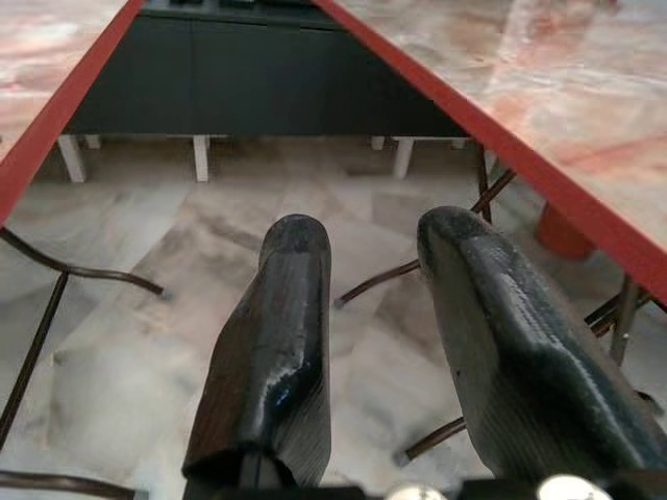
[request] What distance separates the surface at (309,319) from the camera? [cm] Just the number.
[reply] 6.5
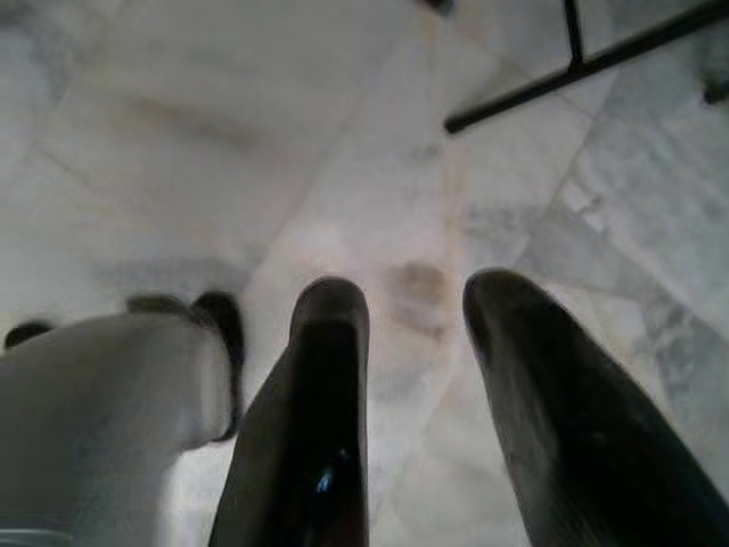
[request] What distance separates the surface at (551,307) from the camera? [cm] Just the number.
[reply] 7.9
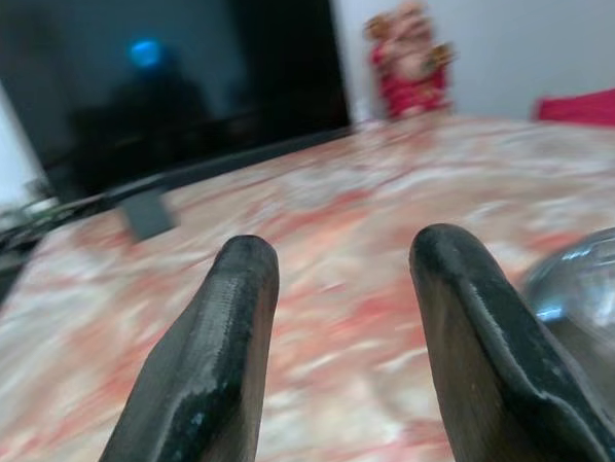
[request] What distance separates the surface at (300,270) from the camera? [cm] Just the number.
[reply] 42.6
